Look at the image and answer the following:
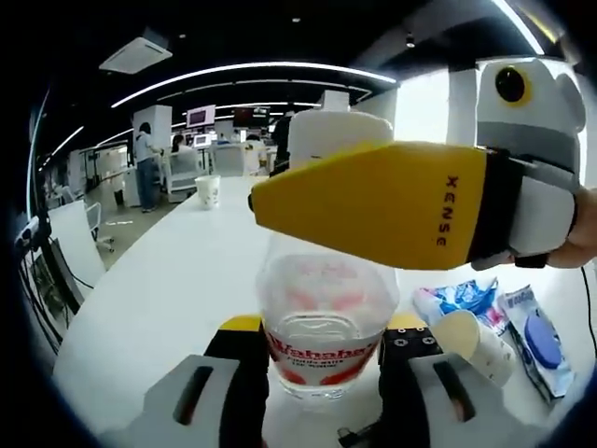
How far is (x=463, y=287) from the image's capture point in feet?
0.74

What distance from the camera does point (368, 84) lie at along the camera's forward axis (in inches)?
156.99

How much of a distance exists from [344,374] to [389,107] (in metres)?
5.16

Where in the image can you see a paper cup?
(477, 344)

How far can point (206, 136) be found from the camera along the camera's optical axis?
100.35 inches

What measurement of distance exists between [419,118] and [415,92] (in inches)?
24.44

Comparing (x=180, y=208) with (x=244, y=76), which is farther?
(x=244, y=76)

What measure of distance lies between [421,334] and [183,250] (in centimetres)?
35.4

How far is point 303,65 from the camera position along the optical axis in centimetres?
294.9

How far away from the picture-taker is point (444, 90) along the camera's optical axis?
2188mm

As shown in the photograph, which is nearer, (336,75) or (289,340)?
(289,340)

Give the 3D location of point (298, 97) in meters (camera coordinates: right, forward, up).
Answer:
(-0.548, 4.781, 3.839)

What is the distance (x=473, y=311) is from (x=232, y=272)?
0.32 meters

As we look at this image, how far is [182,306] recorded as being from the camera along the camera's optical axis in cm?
18.2

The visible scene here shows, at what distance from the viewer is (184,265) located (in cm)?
25.3

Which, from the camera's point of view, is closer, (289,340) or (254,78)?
(289,340)

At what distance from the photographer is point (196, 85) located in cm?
326.2

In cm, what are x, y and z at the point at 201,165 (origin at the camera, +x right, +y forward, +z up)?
(-146.9, 209.7, 81.6)
